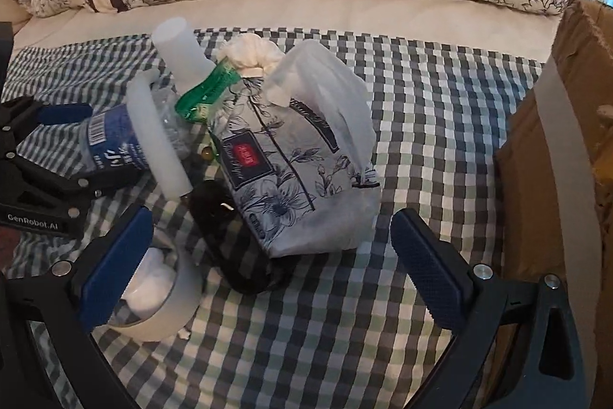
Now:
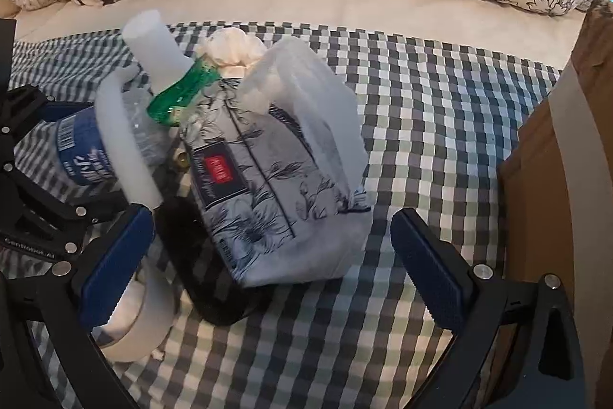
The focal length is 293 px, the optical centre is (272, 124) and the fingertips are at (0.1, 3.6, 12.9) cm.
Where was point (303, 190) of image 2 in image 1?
[320, 171]
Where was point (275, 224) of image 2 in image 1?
[298, 200]
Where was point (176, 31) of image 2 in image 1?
[195, 37]
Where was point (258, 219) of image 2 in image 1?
[283, 196]
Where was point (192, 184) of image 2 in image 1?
[221, 170]
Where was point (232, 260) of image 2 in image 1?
[261, 231]
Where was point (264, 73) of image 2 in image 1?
[284, 71]
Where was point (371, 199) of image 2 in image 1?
[380, 179]
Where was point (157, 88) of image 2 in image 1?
[184, 88]
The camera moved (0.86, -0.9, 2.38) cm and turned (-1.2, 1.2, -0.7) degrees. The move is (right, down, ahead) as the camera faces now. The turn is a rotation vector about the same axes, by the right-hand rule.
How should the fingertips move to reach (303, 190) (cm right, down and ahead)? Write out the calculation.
In image 1: (320, 171)
Lens distortion: small
With the camera's turn undone = (320, 171) rotated by (1.2, -1.2, 0.7) degrees = (313, 165)
Shift in y = 165 - 190 = -25 px
Pixels from centre = 165 - 124 = 41 px
Depth = (focal length * move down - pixels from centre * move ahead) / shift = (293 * (-0.9) - 41 * 2.38) / (-25) = (-263.7 - 97.58) / (-25) = -361.28 / (-25) = 14.5 cm
Right of the camera = (x - centre x) * depth / focal length = (303 - 272) * 14.5 / 293 = 1.5 cm
Down from the camera = (y - centre y) * depth / focal length = (190 - 124) * 14.5 / 293 = 3.3 cm
From the fingertips = (right, down, depth) - fingertips = (1.5, 3.3, 14.5) - (0.1, 3.6, 12.9) = (1.4, -0.3, 1.6) cm
Between the fingers? no
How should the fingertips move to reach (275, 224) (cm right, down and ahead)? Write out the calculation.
In image 1: (298, 200)
Lens distortion: too large to triangulate
Depth by eye ≈ 13.1 cm
Right of the camera ≈ 0.1 cm
Down from the camera ≈ 4.7 cm
From the fingertips = (right, down, depth) - fingertips = (0.1, 4.7, 13.1) - (0.1, 3.6, 12.9) = (0.0, 1.1, 0.2) cm
Between the fingers? maybe
